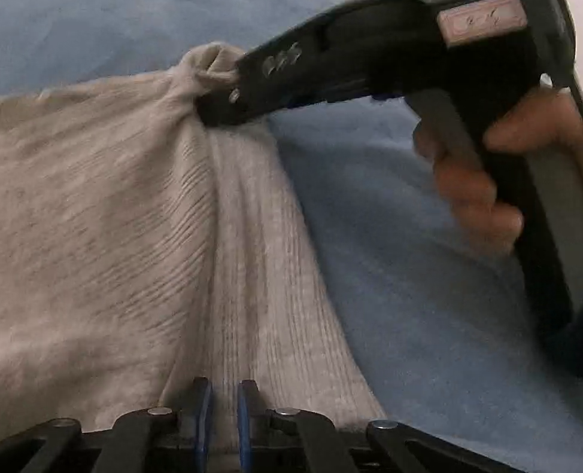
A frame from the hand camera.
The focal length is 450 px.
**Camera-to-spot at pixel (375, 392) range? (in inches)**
roughly 6.7 in

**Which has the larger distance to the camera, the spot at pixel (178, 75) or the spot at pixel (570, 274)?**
the spot at pixel (178, 75)

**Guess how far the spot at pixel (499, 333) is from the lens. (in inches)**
roughly 8.5 in

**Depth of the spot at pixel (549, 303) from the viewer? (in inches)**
roughly 8.1 in

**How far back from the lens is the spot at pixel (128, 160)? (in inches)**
roughly 7.3 in

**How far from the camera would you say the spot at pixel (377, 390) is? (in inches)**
roughly 6.8 in

